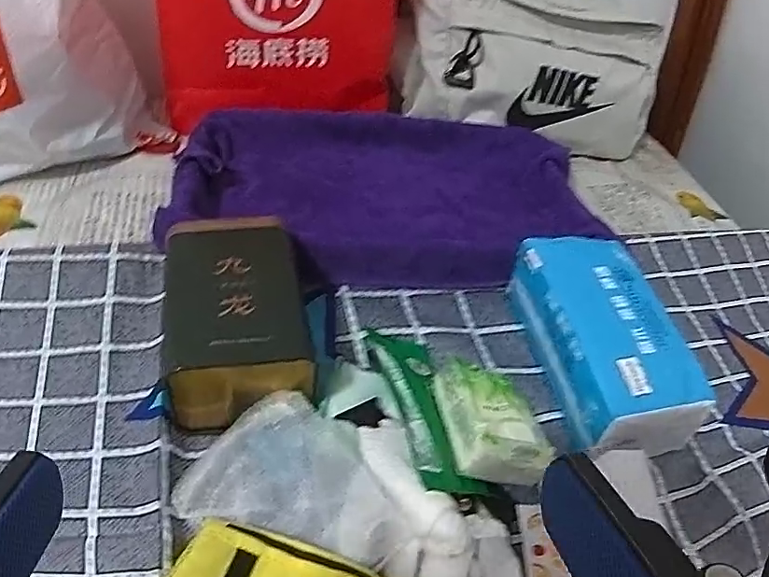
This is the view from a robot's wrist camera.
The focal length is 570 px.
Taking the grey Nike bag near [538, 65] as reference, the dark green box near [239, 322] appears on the left side in the photo.
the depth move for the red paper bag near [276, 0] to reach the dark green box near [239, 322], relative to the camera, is closer
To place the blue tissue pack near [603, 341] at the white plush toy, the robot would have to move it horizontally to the left in the image.
